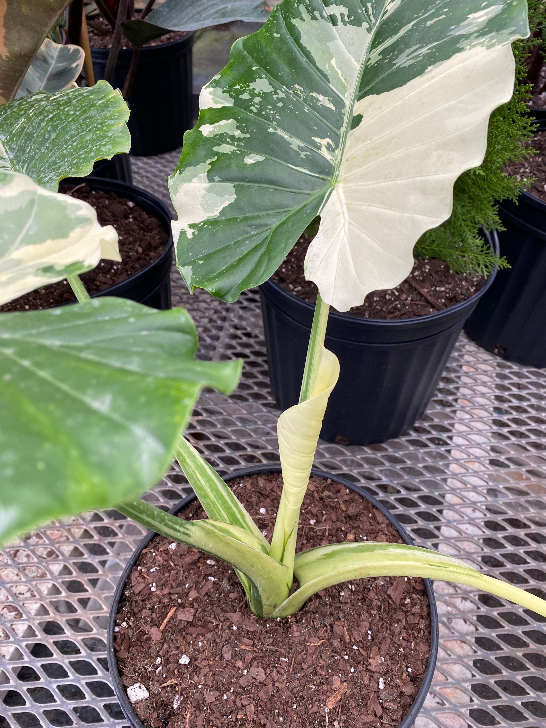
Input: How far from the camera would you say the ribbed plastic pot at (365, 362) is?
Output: 752 mm.
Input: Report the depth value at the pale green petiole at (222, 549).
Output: 482 mm.
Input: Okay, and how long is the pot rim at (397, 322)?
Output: 218 mm.
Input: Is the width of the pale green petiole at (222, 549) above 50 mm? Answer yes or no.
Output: No.
